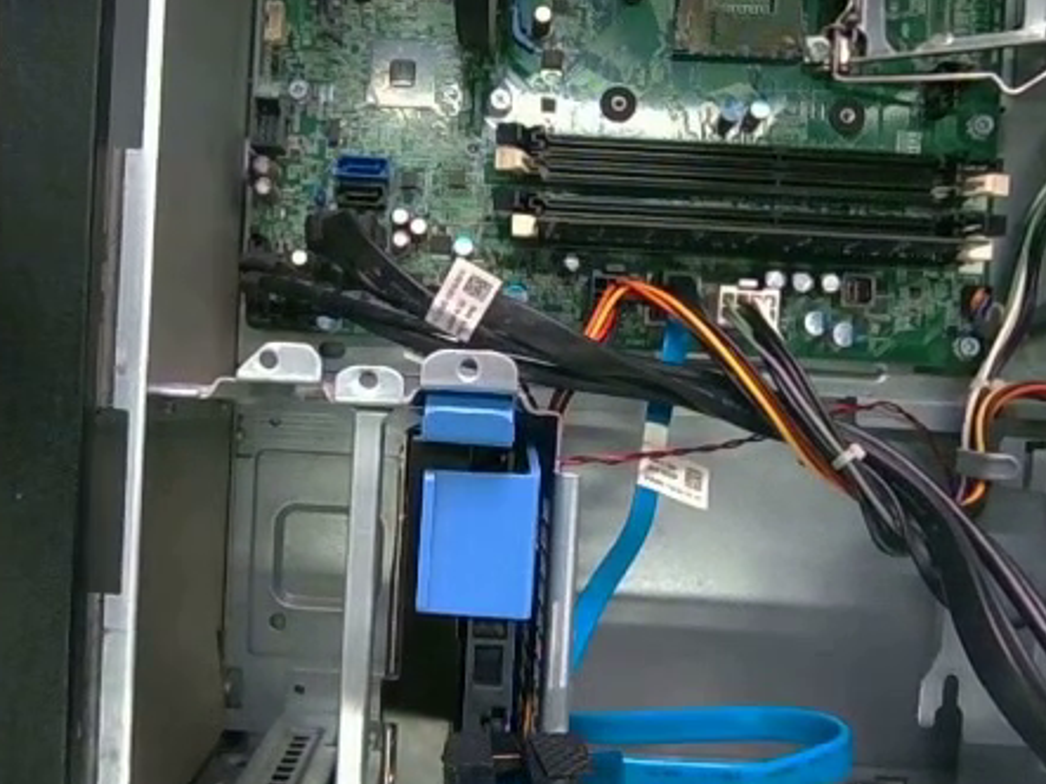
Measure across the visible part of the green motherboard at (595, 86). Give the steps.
True size ~ 24.6 cm
Edge pixels: (257, 70), (1000, 106)
Apparent size = sqrt((1000 - 257)**2 + (106 - 70)**2) = 744 px
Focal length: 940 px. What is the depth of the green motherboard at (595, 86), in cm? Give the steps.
Depth = focal length * true size / apparent size = 940 * 24.6 / 744 = 31.1 cm
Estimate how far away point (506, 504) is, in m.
0.17
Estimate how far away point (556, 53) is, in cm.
30.9
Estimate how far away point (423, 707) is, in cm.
17.7
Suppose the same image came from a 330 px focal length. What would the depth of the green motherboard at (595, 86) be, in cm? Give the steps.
Depth = focal length * true size / apparent size = 330 * 24.6 / 744 = 10.9 cm
